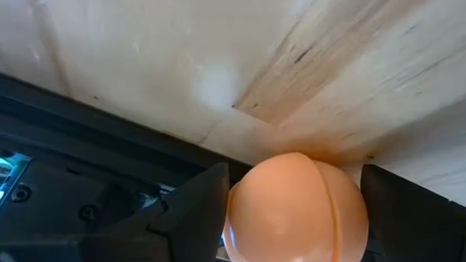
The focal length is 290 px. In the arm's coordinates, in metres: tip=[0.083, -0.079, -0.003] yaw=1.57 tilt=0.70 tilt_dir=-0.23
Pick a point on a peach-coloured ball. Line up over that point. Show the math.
Peach-coloured ball: at (293, 225)
Where the gripper would land: (296, 176)
Offset right in the picture ≈ 0.002 m
Offset up in the picture ≈ 0.004 m
Picture right, in the arm's axes = (cos(yaw), sin(yaw)) = (cos(1.57), sin(1.57)) = (0.001, 1.000)
Picture up, in the arm's axes = (-sin(yaw), cos(yaw)) = (-1.000, 0.001)
Move = offset right · picture right + offset up · picture up = 0.002 · (0.001, 1.000) + 0.004 · (-1.000, 0.001) = (-0.004, 0.002) m
Target = tip + move = (0.083, -0.079) + (-0.004, 0.002) = (0.079, -0.077) m
Distance to move = √((-0.004)² + 0.002²) = 0.004 m
Lined up already (within 0.02 m)? 0.004 < 0.02, so yes
